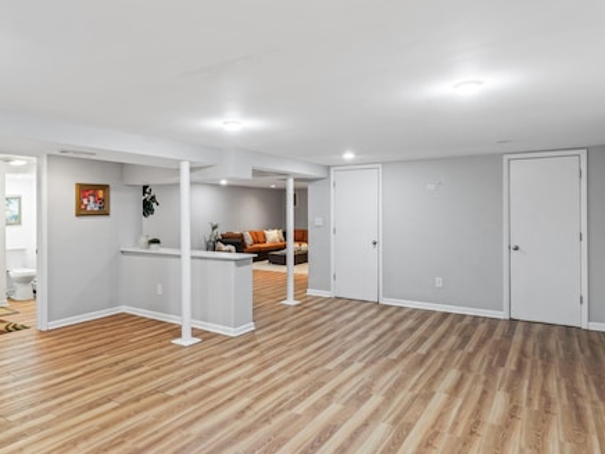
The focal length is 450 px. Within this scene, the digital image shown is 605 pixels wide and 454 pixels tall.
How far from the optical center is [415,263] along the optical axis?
675cm

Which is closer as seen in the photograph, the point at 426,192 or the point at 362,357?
the point at 362,357

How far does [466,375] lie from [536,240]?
2.68m

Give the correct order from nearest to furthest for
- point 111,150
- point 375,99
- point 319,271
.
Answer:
point 375,99
point 111,150
point 319,271

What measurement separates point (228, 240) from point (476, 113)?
304 inches

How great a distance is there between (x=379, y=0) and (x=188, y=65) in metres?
1.07

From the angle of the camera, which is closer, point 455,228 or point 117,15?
point 117,15

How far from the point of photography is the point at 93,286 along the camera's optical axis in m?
5.54

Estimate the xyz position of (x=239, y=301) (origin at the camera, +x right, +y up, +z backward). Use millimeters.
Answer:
(-723, -844, -5087)

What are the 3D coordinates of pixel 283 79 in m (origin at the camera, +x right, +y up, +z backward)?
(-0.11, 0.84, -2.57)

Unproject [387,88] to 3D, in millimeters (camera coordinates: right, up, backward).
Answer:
(508, 845, -2813)

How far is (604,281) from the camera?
18.6 feet

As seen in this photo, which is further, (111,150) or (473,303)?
(473,303)

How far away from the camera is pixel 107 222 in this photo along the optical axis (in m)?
5.74

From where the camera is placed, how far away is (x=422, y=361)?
14.3 feet

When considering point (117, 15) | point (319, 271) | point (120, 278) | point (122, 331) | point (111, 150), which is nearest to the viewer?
point (117, 15)

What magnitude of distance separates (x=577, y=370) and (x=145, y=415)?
365cm

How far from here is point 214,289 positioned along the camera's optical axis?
5160 mm

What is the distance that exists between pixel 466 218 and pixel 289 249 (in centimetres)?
248

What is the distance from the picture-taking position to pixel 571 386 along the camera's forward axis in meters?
3.84

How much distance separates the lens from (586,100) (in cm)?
331

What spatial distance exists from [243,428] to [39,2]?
257cm

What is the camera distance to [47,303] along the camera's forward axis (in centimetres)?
496
